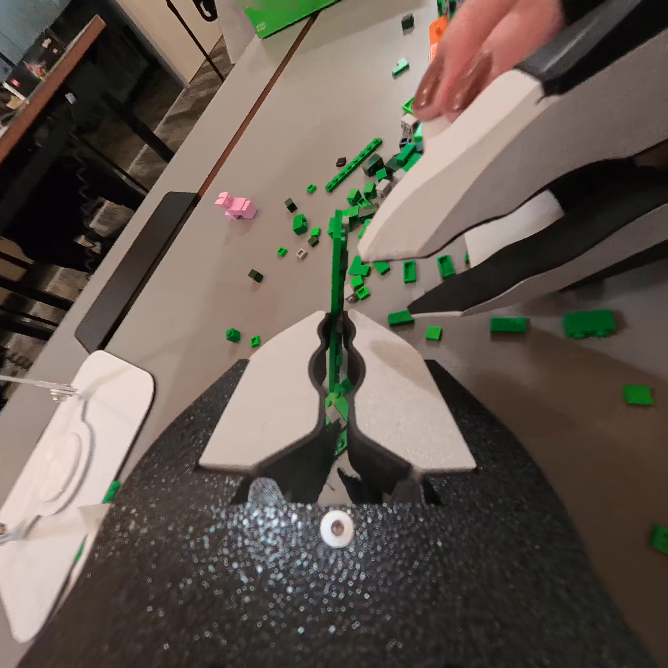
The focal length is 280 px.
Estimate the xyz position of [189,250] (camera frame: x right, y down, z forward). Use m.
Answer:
(-0.176, -0.102, 0.342)

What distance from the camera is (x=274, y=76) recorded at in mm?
423

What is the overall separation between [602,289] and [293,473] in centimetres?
16.7

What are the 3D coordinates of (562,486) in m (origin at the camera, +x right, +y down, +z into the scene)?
(0.097, 0.064, 0.119)

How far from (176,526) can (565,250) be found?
5.19 inches

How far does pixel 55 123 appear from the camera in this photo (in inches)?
43.45

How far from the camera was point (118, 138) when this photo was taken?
3102 mm

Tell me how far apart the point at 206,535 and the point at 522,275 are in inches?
4.57

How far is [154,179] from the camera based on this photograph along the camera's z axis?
2.59m

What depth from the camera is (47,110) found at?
109.8 cm

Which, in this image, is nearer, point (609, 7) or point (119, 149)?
point (609, 7)

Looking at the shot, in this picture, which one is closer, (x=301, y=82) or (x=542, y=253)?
(x=542, y=253)

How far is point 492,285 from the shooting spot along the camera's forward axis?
105mm

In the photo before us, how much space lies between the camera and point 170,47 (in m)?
2.98

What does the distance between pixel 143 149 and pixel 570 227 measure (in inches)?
164.64

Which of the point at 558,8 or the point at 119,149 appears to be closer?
the point at 558,8

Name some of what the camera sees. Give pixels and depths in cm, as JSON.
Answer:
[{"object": "green plate assembly", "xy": [338, 274], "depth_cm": 11.9}, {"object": "table", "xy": [202, 274], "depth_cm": 30.9}]

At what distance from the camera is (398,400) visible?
0.262 feet
